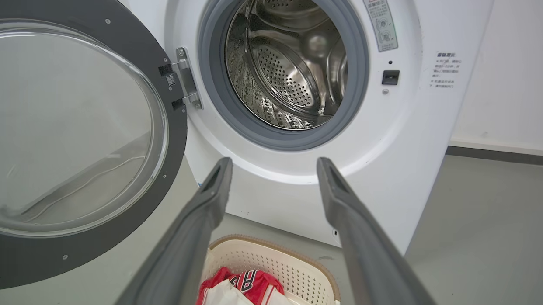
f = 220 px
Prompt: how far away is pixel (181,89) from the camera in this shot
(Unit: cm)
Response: 48.1 centimeters.

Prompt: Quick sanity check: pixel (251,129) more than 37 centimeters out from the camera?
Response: Yes.

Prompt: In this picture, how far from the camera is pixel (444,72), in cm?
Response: 28.6 centimeters.

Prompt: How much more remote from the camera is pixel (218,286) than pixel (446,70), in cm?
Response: 18.3 centimeters.

